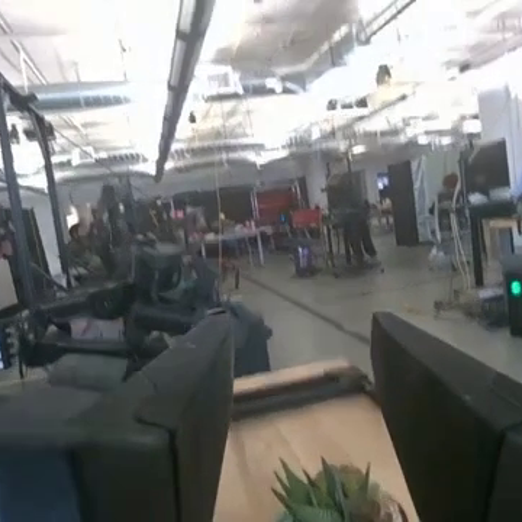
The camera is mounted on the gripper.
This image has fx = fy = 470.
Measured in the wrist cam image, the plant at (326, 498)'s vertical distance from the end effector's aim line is 0.25 metres down.
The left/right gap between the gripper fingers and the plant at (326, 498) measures 0.04 metres right.
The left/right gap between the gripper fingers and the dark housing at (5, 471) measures 0.03 metres left.
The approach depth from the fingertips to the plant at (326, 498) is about 0.18 metres.
